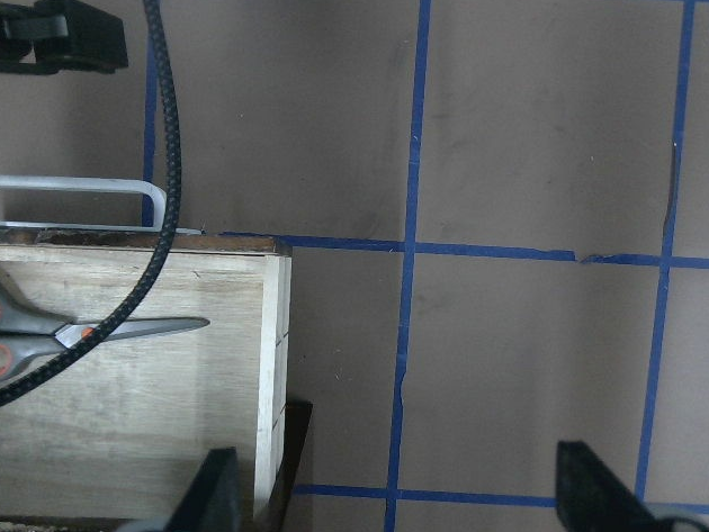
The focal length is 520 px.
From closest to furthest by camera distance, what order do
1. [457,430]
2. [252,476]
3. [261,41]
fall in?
[252,476] < [261,41] < [457,430]

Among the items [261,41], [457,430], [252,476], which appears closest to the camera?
[252,476]

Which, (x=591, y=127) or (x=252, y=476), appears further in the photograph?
(x=591, y=127)

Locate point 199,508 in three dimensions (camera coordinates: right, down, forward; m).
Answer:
(-0.034, 0.053, 0.113)

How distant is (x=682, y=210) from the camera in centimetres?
47.5

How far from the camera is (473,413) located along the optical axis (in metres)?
0.493

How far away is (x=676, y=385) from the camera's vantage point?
49.0 cm

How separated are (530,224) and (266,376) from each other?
0.287 meters

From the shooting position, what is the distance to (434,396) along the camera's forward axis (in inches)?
19.37

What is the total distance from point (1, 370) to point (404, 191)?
0.342 metres

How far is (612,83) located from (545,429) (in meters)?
0.323

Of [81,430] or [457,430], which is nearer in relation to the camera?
[81,430]

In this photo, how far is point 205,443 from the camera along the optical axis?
0.366 meters

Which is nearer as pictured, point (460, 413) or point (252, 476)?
point (252, 476)

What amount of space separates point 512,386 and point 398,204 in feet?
0.661

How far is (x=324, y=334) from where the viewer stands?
1.599ft

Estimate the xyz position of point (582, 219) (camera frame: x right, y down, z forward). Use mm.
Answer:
(208, -42, 477)

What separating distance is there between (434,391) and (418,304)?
0.085 metres

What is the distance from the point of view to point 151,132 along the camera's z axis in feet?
1.547

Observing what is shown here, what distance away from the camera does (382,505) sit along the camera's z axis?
0.501m

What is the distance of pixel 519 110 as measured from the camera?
1.537ft

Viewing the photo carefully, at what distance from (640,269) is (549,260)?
85 millimetres

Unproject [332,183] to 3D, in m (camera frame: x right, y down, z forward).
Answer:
(-0.020, -0.075, 0.475)
